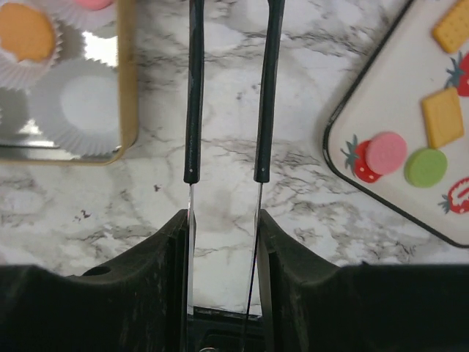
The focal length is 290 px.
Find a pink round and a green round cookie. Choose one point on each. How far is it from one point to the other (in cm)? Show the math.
Pink round: pixel (386, 150), depth ≈ 30.0 cm
Green round cookie: pixel (427, 165), depth ≈ 30.8 cm
Offset across the image ≈ 5.1 cm
Depth offset = 30.8 − 30.0 = 0.8 cm
Straight-line distance = √(offset across the image² + depth offset²) = √(5.1² + 0.8²) = 5.2 cm
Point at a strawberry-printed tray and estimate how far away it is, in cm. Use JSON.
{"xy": [409, 69], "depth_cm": 27.9}
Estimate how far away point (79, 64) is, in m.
0.227
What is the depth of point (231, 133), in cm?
28.3
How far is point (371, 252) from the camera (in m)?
0.352
